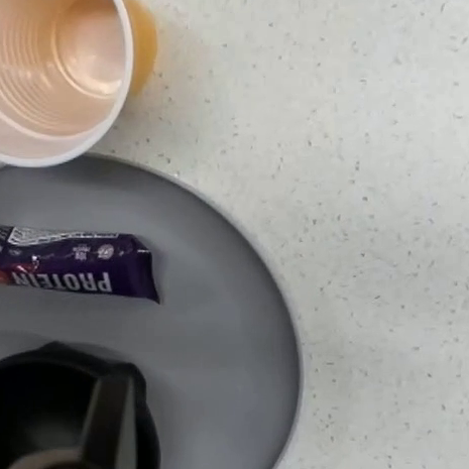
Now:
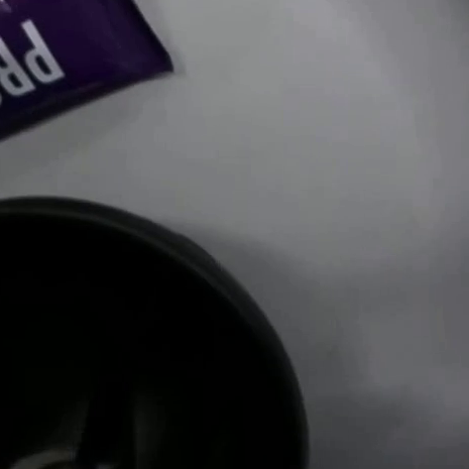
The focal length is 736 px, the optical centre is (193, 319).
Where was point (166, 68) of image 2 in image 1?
[156, 301]
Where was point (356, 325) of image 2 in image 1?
[196, 430]
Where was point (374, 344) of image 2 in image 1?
[200, 441]
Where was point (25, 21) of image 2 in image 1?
[105, 272]
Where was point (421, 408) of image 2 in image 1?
out of view
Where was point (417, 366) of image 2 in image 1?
[214, 456]
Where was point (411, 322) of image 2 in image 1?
[219, 438]
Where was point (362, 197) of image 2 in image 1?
[218, 381]
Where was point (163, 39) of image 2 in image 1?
[159, 291]
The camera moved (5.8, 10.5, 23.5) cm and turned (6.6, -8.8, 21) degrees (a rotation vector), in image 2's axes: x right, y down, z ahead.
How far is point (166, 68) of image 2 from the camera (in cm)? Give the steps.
Same point in image 1: (156, 301)
Lens distortion: small
With the camera's turn undone = (156, 301) rotated by (-6.6, 8.8, -21) degrees = (278, 378)
Disparity in y = 378 − 68 = 310 px
Pixels from centre = 378 − 319 = 59 px
Depth = (focal length × move down − pixels from centre × move ahead) / disparity = (736 × 10.5 − 59 × 23.5) / 310 = (7728 − 1386.5) / 310 = 6341.5 / 310 = 20.5 cm
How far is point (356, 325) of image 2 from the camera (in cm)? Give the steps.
Same point in image 1: (196, 430)
Lens distortion: small
With the camera's turn undone = (196, 430) rotated by (-6.6, 8.8, -21) degrees = (366, 490)
Disparity in y = 490 − 325 = 165 px
Pixels from centre = 490 − 319 = 171 px
Depth = (focal length × move down − pixels from centre × move ahead) / disparity = (736 × 10.5 − 171 × 23.5) / 165 = (7728 − 4018.5) / 165 = 3709.5 / 165 = 22.5 cm
